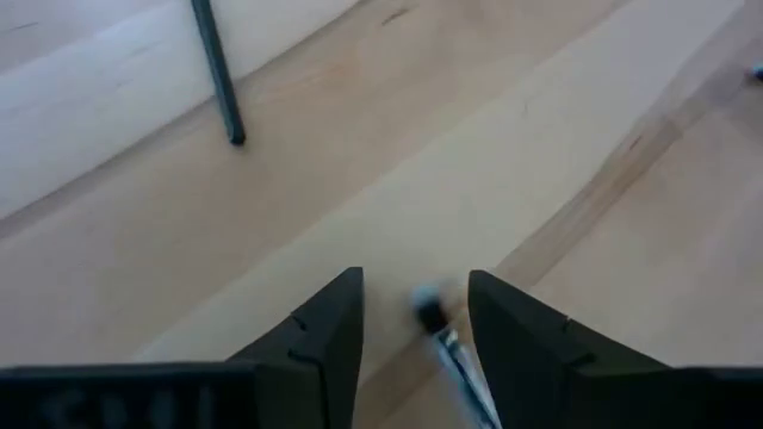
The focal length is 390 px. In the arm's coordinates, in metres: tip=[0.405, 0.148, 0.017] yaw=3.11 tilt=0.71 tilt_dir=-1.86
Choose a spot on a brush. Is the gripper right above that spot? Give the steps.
Brush: at (447, 350)
Spot straight below the gripper: (415, 288)
Gap right in the image ≈ 0.010 m
Gap up in the image ≈ -0.018 m
Image right, in the arm's axes = (cos(yaw), sin(yaw)) = (cos(3.11), sin(3.11)) = (-1.000, 0.032)
Image up, in the arm's axes = (-sin(yaw), cos(yaw)) = (-0.032, -1.000)
Move = gap right * image right + gap up * image up = 0.010 * (-1.000, 0.032) + (-0.018) * (-0.032, -1.000) = (-0.009, 0.018) m
Goal = tip + move = (0.405, 0.148) + (-0.009, 0.018) = (0.396, 0.166) m
Length of the move = sqrt((-0.009)^2 + 0.018^2) = 0.02012 m
Lined up (within 0.02 m)? 0.02012 >= 0.02, so no
